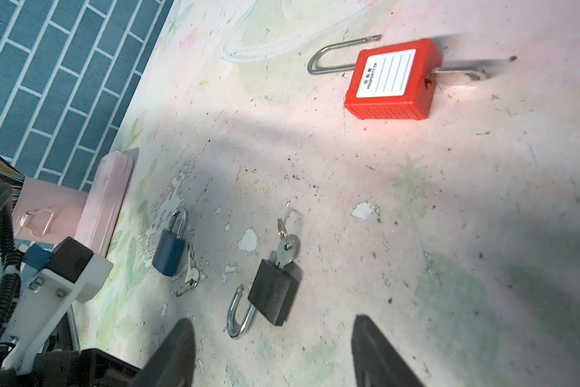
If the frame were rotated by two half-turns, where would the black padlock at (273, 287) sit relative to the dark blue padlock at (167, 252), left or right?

right

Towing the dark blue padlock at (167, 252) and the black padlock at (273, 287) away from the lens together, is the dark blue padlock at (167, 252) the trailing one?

no

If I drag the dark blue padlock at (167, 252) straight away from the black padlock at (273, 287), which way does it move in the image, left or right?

left

